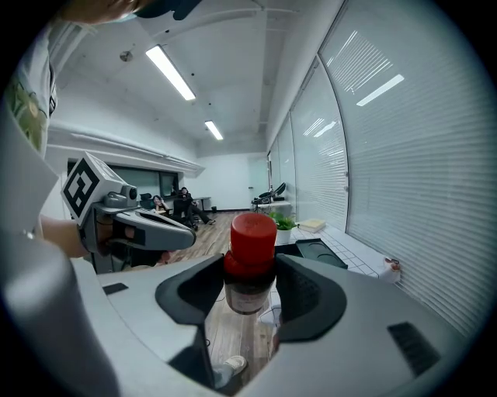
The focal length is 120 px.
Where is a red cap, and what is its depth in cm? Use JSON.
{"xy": [252, 230], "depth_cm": 6.9}
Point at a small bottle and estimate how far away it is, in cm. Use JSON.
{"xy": [249, 262], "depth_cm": 7.3}
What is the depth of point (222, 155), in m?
4.793
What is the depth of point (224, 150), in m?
4.764
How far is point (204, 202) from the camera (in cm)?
496.6
